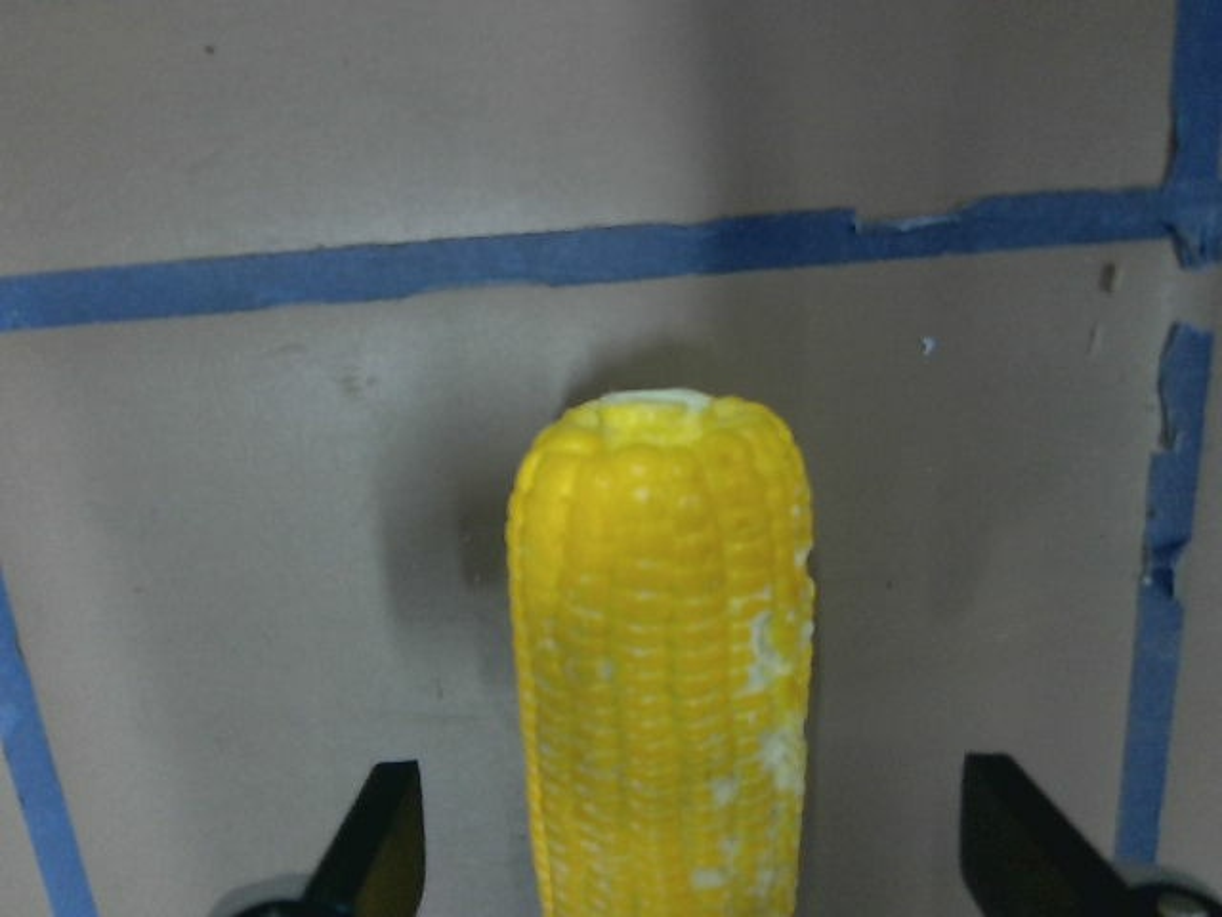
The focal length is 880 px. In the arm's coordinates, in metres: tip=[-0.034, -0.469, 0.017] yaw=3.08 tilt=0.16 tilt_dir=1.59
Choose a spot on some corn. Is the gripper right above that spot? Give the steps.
Corn: pixel (663, 591)
Going straight down, the gripper lands at: (684, 778)
Offset right in the image ~ -0.006 m
Offset up in the image ~ 0.046 m
Image right, in the arm's axes = (cos(yaw), sin(yaw)) = (cos(3.08), sin(3.08)) = (-0.998, 0.062)
Image up, in the arm's axes = (-sin(yaw), cos(yaw)) = (-0.062, -0.998)
Move = offset right * image right + offset up * image up = -0.006 * (-0.998, 0.062) + 0.046 * (-0.062, -0.998) = (0.003, -0.046) m
New position = tip + move = (-0.034, -0.469) + (0.003, -0.046) = (-0.031, -0.515) m
Distance to move = sqrt(0.003**2 + (-0.046)**2) = 0.046 m
Lined up (within 0.02 m)? 0.046 >= 0.02, so no
